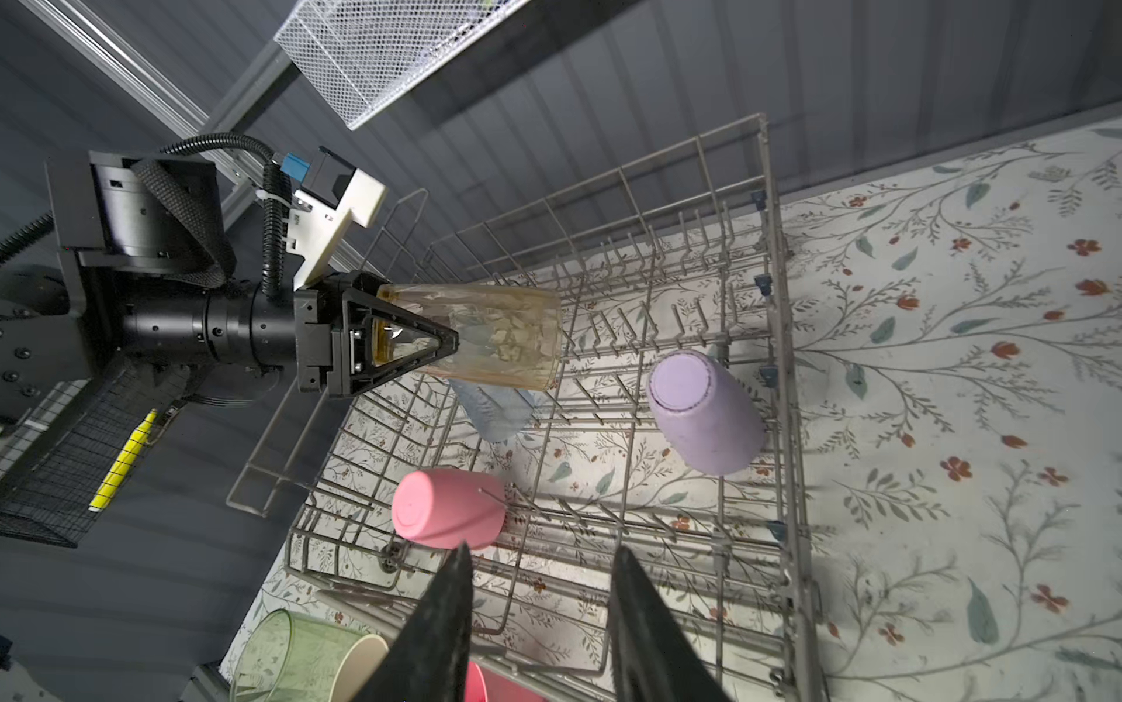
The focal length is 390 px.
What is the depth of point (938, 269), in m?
0.37
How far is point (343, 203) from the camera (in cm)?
26.2
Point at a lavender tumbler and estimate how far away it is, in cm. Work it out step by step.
Position in the image: (707, 417)
Edges: (669, 441), (740, 384)
Size in the image = √((740 - 669)² + (441 - 384)²) = 91 px
Real size ≈ 6.6 cm
Depth = focal length × real size / size in the image = 390 × 6.6 / 91 = 28.3 cm
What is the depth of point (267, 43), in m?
0.56
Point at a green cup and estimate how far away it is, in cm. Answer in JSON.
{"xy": [301, 651], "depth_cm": 38.2}
